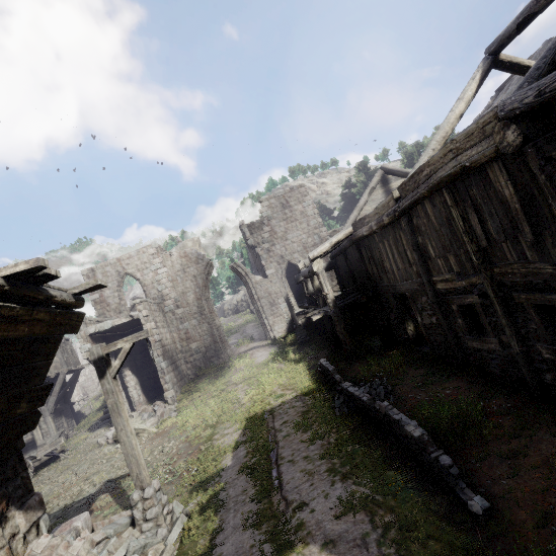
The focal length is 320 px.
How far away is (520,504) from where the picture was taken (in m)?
5.05

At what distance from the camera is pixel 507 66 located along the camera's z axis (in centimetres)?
1073

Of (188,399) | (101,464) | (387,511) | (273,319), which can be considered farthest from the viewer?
(273,319)

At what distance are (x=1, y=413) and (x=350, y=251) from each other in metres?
14.0

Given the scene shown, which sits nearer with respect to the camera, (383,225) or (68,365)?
(383,225)

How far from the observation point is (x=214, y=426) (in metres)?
13.1

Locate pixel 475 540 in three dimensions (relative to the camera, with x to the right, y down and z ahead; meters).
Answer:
(2.85, 3.79, 4.78)

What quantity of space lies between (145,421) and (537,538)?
1662cm

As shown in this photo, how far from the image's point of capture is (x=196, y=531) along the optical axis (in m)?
7.29

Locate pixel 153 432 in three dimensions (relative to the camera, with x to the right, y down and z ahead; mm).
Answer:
(-5998, 7435, 15541)

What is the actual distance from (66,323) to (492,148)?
877cm

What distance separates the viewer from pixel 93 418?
1087 inches

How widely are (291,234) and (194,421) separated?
54.5ft

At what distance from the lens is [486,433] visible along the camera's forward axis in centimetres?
681

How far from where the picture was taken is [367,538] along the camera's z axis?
17.4 feet

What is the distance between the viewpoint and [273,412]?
11986 millimetres

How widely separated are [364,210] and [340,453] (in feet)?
49.1

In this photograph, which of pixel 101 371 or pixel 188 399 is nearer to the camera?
pixel 101 371

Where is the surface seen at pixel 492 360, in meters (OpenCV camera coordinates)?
(5.47, 2.09, 8.39)

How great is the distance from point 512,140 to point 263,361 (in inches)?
647

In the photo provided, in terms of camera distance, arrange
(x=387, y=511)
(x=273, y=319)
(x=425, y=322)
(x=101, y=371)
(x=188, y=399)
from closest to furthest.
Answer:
(x=387, y=511)
(x=101, y=371)
(x=425, y=322)
(x=188, y=399)
(x=273, y=319)

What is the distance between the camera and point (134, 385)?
21925 millimetres
